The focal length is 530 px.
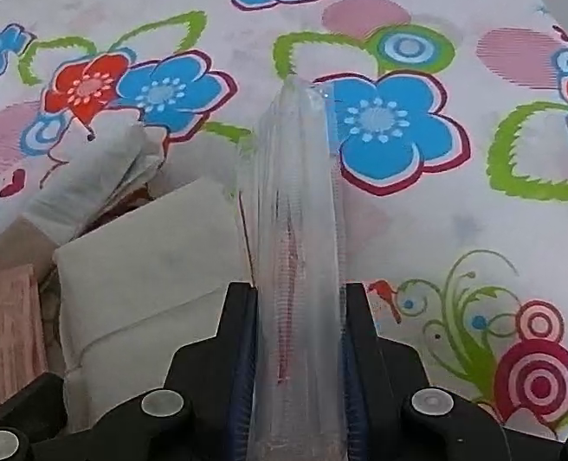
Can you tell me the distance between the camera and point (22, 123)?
269mm

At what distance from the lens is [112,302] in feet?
0.53

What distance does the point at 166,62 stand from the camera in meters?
0.29

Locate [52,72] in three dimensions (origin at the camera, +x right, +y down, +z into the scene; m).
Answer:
(-0.147, -0.096, 0.302)

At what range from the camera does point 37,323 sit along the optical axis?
16.6cm

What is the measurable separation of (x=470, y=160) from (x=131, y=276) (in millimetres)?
144

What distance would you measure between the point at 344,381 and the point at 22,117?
0.822ft

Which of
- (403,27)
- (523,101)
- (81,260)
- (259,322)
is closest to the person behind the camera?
(259,322)

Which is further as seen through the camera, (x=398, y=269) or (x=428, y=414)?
(x=398, y=269)

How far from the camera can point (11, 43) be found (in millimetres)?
340

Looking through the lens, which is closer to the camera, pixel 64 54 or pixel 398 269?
pixel 398 269

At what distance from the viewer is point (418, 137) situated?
0.23 metres

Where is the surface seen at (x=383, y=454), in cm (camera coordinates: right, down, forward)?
(1.5, 3.4, 7.5)

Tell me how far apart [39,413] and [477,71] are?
249mm

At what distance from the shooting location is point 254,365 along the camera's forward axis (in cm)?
10.6

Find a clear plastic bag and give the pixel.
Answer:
[298,214]

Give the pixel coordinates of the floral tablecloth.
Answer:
(471, 179)

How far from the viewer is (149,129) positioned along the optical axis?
9.89 inches

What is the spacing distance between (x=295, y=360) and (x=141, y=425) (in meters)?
0.04
